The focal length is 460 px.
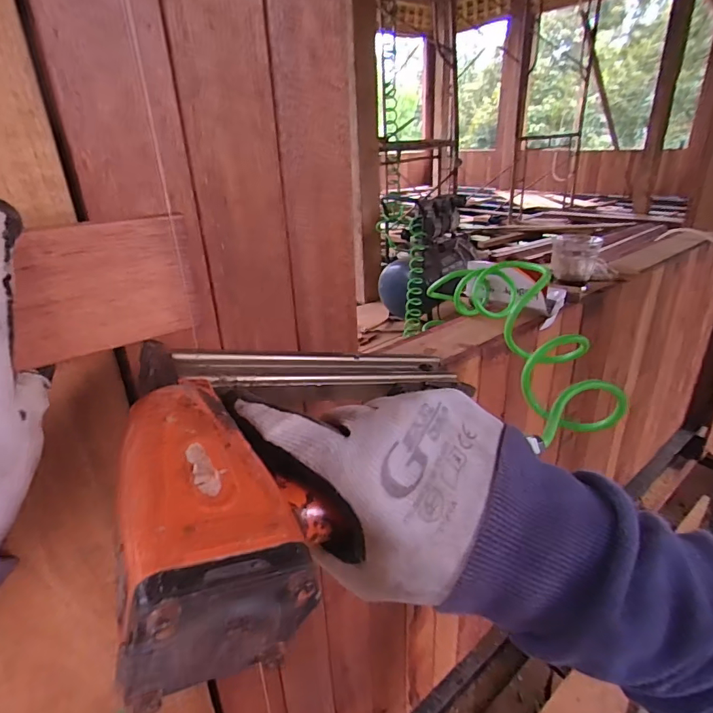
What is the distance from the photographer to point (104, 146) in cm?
26.5

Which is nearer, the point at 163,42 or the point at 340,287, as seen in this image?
the point at 163,42

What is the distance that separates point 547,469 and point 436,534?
2.61 inches

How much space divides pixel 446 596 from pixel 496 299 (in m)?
0.558

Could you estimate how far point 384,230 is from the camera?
228.3 cm

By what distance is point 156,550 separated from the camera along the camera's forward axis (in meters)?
0.138

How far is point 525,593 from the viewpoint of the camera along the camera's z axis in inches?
7.07

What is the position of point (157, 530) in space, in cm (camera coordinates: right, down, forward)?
(-6.2, 5.4, 14.4)

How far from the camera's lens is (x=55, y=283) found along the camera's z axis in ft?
0.726

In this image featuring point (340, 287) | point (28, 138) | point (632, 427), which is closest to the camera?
point (28, 138)

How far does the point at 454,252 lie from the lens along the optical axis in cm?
244.5

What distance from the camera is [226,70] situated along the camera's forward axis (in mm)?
294

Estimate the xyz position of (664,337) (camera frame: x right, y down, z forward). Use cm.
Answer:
(68.9, -4.3, 104.0)

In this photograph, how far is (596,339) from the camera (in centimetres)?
80.4

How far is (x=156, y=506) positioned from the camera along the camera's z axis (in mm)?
152

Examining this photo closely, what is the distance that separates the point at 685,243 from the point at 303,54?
3.550ft

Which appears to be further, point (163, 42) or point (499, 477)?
point (163, 42)

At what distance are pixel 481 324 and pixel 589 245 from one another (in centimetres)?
28.6

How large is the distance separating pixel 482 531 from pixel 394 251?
7.074 feet

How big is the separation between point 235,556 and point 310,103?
31.0cm

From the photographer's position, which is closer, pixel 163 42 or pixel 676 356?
pixel 163 42

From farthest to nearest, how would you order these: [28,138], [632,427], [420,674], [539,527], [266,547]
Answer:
[632,427] > [420,674] > [28,138] > [539,527] > [266,547]

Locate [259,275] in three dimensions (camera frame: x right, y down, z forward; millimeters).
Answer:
(-74, -61, 352)
